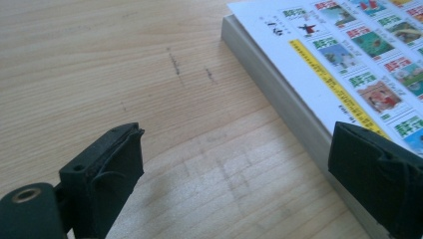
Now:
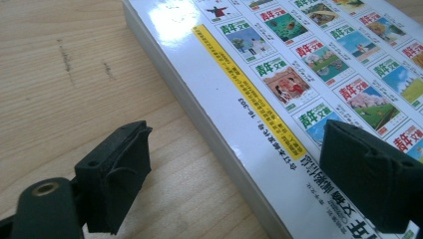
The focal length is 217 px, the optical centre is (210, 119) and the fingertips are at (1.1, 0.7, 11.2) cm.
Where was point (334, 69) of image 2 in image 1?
out of view
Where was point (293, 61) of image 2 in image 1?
[383, 75]
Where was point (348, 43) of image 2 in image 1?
out of view
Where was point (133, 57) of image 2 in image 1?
[229, 65]
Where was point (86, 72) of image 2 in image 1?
[192, 76]
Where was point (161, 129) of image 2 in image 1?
[259, 129]
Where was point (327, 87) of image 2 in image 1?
[419, 101]
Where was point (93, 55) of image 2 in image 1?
[196, 62]
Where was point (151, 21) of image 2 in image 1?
[254, 34]
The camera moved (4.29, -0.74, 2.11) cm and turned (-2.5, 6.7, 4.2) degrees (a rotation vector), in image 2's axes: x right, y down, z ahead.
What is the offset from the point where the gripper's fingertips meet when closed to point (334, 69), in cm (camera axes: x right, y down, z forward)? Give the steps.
In image 1: out of view, so can't triangulate
Depth ≈ 12.8 cm
Right of the camera = (x - centre x) * depth / focal length = (334 - 210) * 12.8 / 217 = 7.3 cm
Down from the camera = (y - centre y) * depth / focal length = (69 - 119) * 12.8 / 217 = -2.9 cm
From the fingertips = (right, down, depth) - fingertips = (7.3, -2.9, 12.8) - (1.1, 0.7, 11.2) = (6.2, -3.6, 1.6) cm
Would the fingertips close on that exact spot? no
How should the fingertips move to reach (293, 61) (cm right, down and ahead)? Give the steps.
In image 1: (383, 75)
Lens distortion: small
Without the rotation = (383, 75) rotated by (2.5, -6.7, -4.2) degrees = (343, 58)
Disparity in x = 343 - 293 = 50 px
Pixels from centre = 343 - 210 = 133 px
Depth = (focal length * move right - pixels from centre * move ahead) / disparity = (217 * 4.29 - 133 * 2.11) / 50 = (930.93 - 280.63) / 50 = 650.3 / 50 = 13.0 cm
Right of the camera = (x - centre x) * depth / focal length = (293 - 210) * 13.0 / 217 = 5.0 cm
Down from the camera = (y - centre y) * depth / focal length = (61 - 119) * 13.0 / 217 = -3.5 cm
From the fingertips = (right, down, depth) - fingertips = (5.0, -3.5, 13.0) - (1.1, 0.7, 11.2) = (3.9, -4.2, 1.8) cm
Would the fingertips close on that exact spot? no
